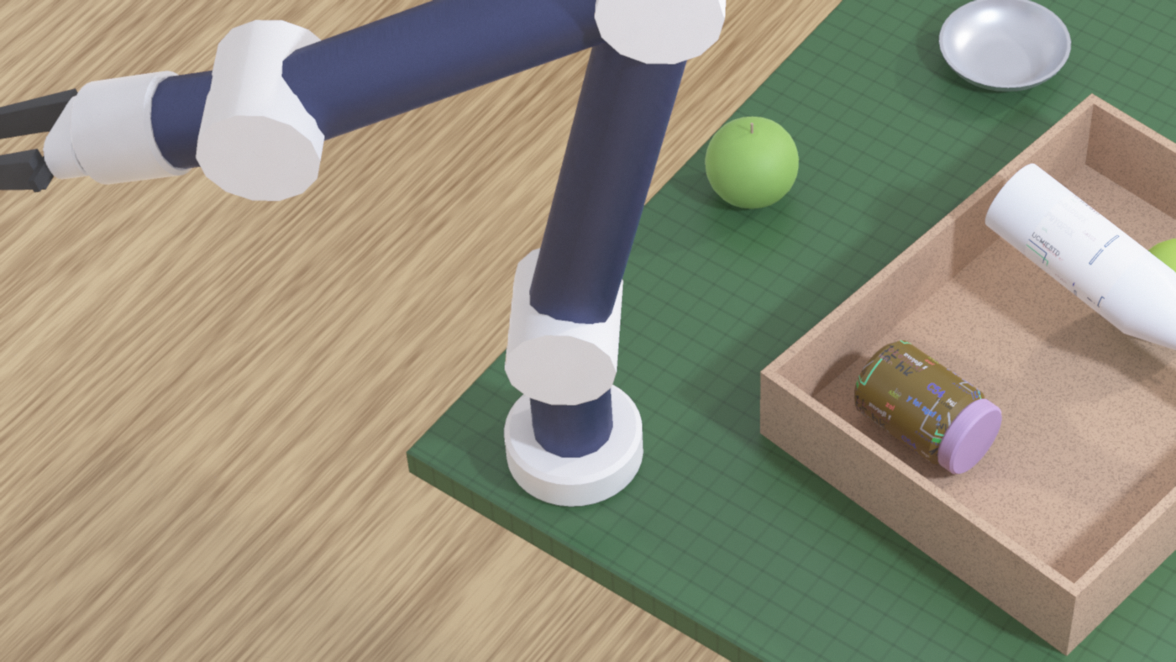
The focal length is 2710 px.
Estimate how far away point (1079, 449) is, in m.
2.076
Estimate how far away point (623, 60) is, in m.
1.732
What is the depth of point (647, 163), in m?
1.814
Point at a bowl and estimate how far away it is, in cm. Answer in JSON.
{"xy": [1005, 44], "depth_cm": 236.2}
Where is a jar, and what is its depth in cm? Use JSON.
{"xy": [926, 407], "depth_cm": 203.3}
